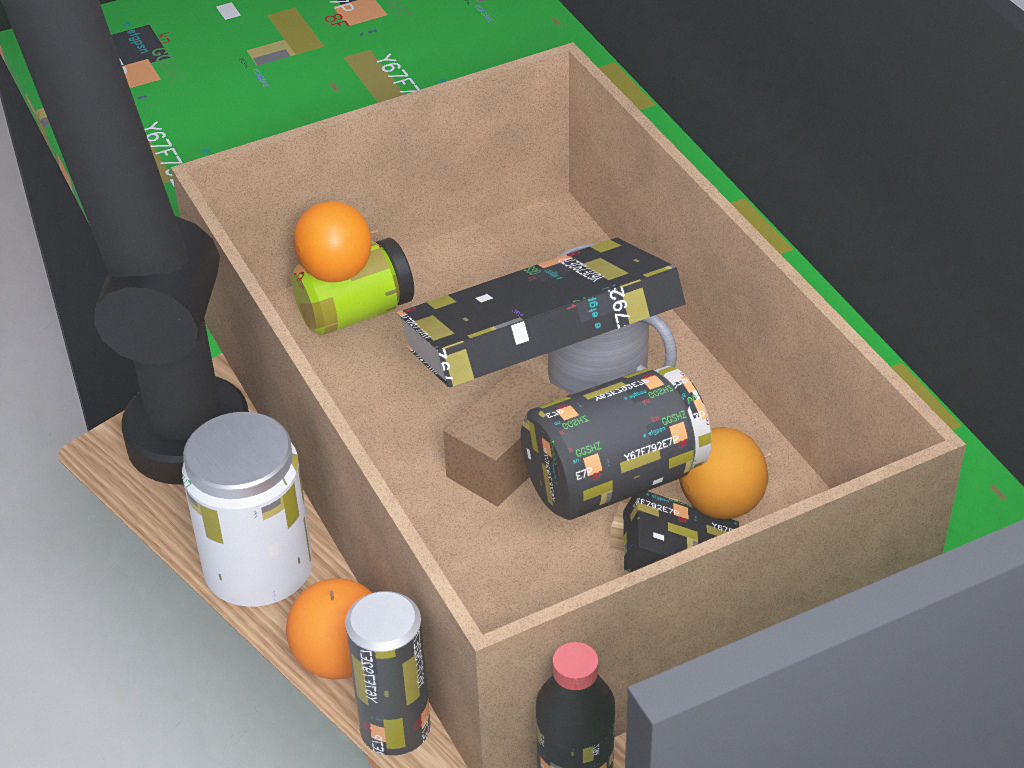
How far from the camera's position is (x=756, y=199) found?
79.05 inches

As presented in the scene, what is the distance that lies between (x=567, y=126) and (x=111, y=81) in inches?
22.52

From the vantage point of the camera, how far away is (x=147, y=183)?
1.38 m

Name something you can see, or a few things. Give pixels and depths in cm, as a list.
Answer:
- book [539, 310]: 141.3 cm
- box [495, 436]: 150.7 cm

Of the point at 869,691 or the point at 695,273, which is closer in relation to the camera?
the point at 869,691

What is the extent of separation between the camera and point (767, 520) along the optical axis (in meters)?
1.29

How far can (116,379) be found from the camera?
247.5 cm

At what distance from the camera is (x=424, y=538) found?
1506 mm

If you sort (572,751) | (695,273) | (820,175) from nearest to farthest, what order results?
(572,751) < (695,273) < (820,175)

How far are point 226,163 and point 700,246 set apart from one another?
1.388 ft

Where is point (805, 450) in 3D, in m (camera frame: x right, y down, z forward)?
(0.249, 0.056, 1.552)

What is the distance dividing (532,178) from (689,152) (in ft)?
0.61

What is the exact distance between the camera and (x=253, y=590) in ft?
4.73

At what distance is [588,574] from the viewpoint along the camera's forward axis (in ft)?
4.84

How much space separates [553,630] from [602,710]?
0.06 m

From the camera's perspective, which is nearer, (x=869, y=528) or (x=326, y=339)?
(x=869, y=528)

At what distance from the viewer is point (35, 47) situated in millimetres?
1283

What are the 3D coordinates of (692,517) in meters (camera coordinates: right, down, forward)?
(0.143, 0.106, 1.448)
